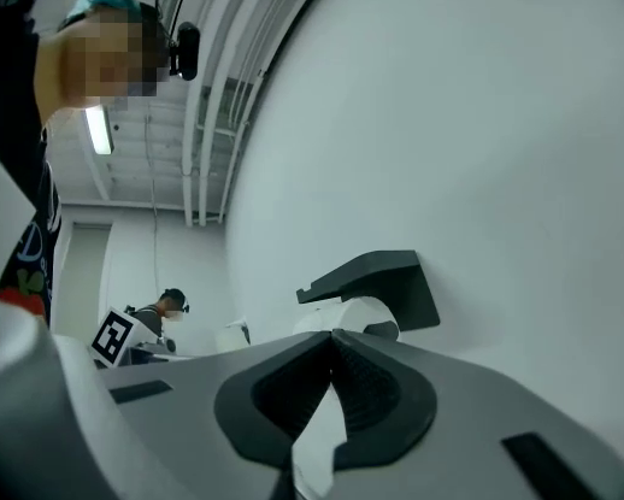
Prompt: Estimate the depth separation of the point at (x=210, y=136) relative to the point at (x=398, y=322). Report lengths in cm.
Response: The point at (x=210, y=136) sits 102.8 cm further back.

Prompt: What's the extra depth of the point at (x=315, y=163) beyond the point at (x=382, y=156)? Report lengths in cm.
Response: Estimated 17.3 cm.

Prompt: Given 5.8 cm, is the point at (x=481, y=274) nearer the camera than that? Return a boolean.
Response: False

Prompt: Work out how far the point at (x=209, y=252) is from the camera's viewpoint. Report lengths in cm.
Response: 218.7 cm from the camera.

Prompt: Can you tell how far the point at (x=181, y=160) is from the camera? Report lengths in cm.
Response: Somewhere near 170.6 cm.

Prompt: Find the real distance, not the image one, between the point at (x=210, y=136) and the point at (x=398, y=322). Report lengths in cm.
Response: About 173.6 cm, straight-line.

